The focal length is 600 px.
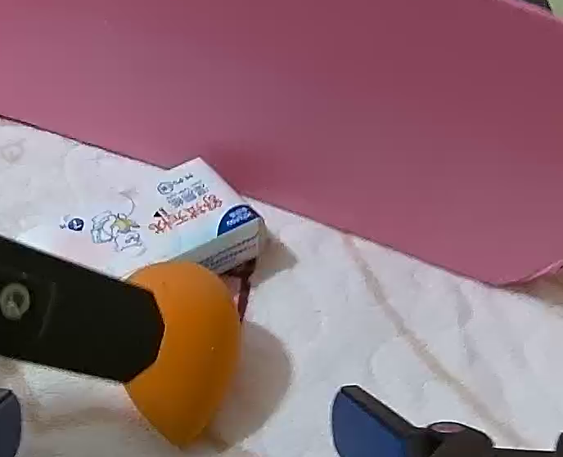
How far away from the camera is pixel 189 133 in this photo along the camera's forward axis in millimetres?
235

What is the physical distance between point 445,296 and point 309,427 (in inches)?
3.01

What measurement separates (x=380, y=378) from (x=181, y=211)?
0.294 feet

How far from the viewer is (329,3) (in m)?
0.175

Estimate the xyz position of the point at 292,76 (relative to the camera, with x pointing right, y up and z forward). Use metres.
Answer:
(0.005, 0.051, 0.199)

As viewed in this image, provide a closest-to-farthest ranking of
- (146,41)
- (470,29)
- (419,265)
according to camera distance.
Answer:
1. (470,29)
2. (146,41)
3. (419,265)

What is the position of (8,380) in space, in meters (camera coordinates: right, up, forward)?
(-0.087, -0.049, 0.177)

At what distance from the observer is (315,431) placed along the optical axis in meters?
0.180

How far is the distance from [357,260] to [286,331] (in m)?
0.044

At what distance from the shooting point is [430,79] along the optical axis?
180 millimetres

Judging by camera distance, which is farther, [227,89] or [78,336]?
[227,89]

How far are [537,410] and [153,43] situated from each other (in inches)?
7.35

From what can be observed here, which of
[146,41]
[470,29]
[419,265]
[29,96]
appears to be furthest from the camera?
[29,96]

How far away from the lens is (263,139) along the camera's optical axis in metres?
0.223

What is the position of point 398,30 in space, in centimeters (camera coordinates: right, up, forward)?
(3.6, 5.8, 17.3)

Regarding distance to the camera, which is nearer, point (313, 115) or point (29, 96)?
point (313, 115)

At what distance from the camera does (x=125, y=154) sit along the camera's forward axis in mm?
258

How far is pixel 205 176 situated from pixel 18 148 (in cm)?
9.9

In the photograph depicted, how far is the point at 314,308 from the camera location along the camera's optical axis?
21.3 cm

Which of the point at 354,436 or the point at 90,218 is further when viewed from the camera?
the point at 90,218

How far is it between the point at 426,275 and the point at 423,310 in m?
0.018

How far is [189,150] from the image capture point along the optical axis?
0.793 ft

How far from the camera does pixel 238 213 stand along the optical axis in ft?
0.697
